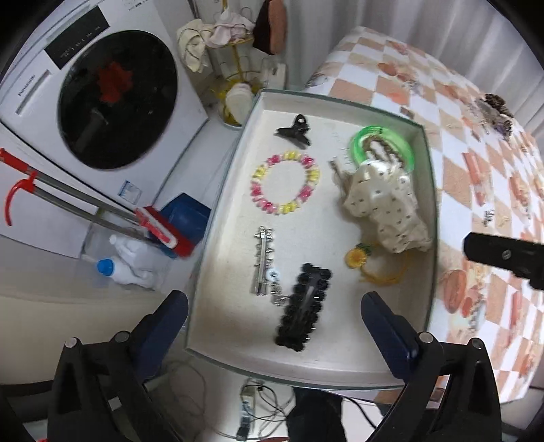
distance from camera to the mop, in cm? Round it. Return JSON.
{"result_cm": 41}
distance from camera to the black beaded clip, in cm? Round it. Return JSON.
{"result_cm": 17}
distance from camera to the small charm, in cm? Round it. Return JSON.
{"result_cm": 19}
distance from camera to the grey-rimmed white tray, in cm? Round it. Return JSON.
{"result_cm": 17}
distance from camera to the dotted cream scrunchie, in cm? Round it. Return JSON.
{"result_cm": 15}
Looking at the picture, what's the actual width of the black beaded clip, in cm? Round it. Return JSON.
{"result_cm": 3}
